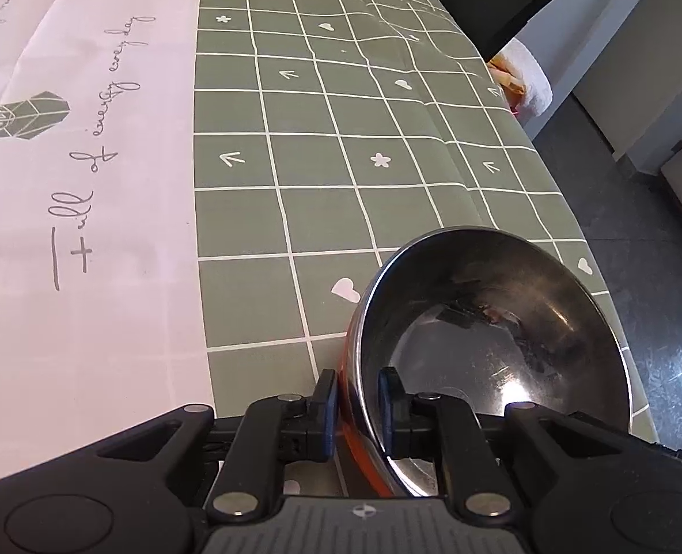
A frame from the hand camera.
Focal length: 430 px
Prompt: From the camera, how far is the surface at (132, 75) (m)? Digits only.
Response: 0.264

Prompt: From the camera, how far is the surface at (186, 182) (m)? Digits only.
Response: 0.231

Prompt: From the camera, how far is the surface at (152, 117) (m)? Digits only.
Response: 0.249

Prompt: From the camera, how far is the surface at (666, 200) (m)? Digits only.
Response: 1.976

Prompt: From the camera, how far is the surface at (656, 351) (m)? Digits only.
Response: 1.350

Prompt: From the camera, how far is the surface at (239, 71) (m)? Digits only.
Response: 0.296

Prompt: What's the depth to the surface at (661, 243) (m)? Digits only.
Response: 1.733

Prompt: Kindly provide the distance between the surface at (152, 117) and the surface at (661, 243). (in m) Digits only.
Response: 2.292

